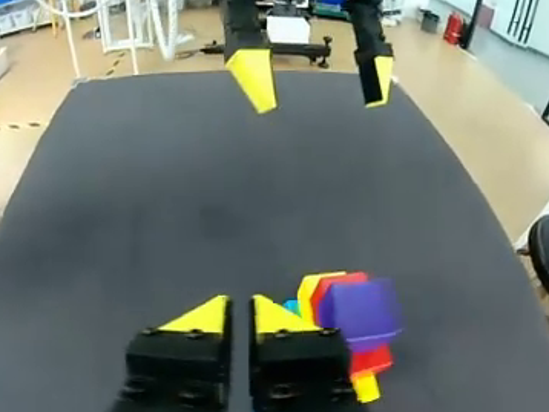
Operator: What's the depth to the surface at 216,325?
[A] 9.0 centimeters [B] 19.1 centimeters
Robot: A
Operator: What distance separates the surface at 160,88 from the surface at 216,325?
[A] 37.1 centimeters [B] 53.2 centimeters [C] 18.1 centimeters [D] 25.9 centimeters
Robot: B
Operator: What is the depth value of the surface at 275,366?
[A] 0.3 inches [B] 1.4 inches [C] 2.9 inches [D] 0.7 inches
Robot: C
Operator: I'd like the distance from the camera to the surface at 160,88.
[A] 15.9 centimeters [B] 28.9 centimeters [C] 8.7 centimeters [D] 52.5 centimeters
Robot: D
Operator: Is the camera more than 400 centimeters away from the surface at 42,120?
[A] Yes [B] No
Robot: B
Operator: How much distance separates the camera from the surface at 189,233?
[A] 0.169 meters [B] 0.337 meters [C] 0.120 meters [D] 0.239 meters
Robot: B
